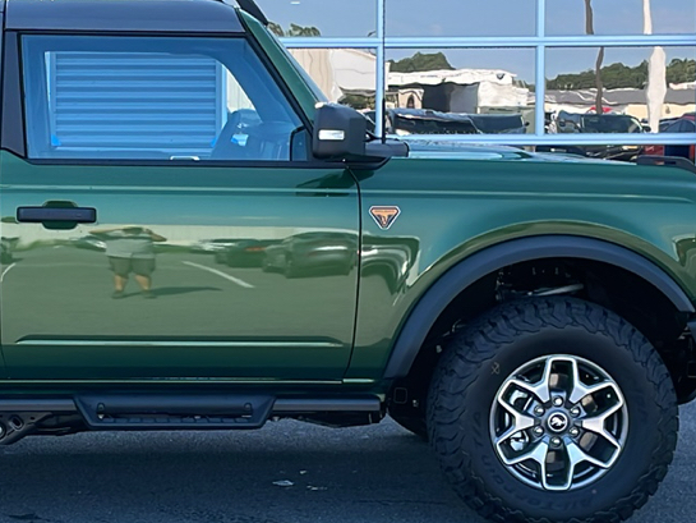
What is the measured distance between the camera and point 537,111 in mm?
11406

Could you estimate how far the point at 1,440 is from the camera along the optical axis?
6203 millimetres

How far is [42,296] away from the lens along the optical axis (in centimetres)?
602

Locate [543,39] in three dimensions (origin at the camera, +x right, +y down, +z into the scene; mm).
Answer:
(1217, -1401, 11339)

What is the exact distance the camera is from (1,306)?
19.7ft

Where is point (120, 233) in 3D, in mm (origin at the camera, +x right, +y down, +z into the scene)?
(-780, -97, 6020)

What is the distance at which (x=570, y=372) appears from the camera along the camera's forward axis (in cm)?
627

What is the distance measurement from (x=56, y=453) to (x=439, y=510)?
188 centimetres

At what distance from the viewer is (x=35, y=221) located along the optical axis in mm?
5980

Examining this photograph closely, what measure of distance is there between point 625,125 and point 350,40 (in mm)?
1840

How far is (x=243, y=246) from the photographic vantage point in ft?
20.0

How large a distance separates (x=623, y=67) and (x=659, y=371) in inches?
216

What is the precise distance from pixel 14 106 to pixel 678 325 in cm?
253

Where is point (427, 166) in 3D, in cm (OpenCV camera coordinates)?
(28, -33, 631)

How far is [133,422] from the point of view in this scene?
608 centimetres

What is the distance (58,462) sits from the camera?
7431mm

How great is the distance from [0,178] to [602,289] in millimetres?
2268

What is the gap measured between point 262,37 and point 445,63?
16.9 ft
